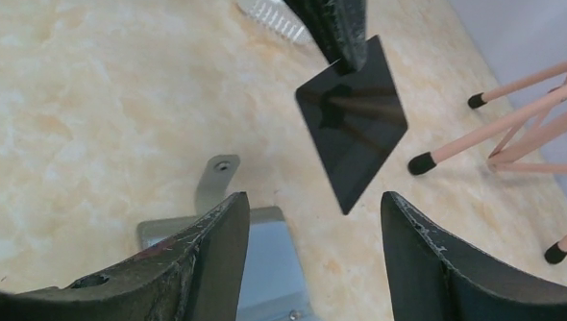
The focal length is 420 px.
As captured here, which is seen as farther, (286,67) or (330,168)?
(286,67)

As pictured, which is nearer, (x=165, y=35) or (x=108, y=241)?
(x=108, y=241)

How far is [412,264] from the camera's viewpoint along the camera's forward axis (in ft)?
0.33

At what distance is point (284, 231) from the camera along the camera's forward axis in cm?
29.9

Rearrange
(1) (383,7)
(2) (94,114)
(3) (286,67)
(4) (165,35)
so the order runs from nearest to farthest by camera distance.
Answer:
(2) (94,114), (4) (165,35), (3) (286,67), (1) (383,7)

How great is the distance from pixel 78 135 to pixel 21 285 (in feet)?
0.31

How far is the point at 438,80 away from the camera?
1.899 feet

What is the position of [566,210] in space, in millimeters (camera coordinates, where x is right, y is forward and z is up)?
(422, 579, -76)

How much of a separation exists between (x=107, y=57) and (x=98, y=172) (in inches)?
3.80

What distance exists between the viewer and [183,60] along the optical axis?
35.0 centimetres

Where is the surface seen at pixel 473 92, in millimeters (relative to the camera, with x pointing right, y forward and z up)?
(299, 623, 106)

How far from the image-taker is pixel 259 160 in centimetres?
33.7

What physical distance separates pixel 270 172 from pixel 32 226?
16.1cm

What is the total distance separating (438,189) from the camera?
17.35 inches

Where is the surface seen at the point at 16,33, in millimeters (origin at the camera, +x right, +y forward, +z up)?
(-175, 289, 85)

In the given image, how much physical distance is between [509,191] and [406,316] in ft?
1.62

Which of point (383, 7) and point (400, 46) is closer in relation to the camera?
point (400, 46)

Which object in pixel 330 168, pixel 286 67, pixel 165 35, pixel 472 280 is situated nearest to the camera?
pixel 472 280

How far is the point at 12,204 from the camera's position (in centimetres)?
23.7

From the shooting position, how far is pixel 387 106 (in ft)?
0.66

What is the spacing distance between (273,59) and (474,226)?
0.919 ft

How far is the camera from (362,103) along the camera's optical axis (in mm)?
181

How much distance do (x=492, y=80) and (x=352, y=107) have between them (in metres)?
0.63
